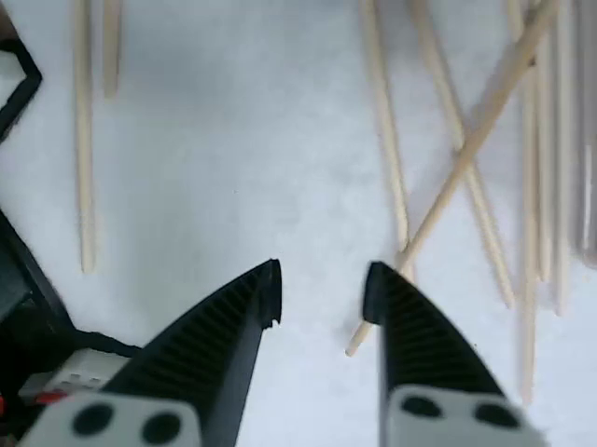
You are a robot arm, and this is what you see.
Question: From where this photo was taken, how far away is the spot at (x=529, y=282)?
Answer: approx. 9 inches

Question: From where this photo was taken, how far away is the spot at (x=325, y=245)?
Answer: approx. 8 inches

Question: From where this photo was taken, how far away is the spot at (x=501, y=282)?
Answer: approx. 9 inches

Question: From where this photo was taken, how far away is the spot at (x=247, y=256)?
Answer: approx. 8 inches

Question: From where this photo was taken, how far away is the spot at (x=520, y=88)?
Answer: approx. 7 inches

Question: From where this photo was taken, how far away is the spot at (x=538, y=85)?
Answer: approx. 7 inches

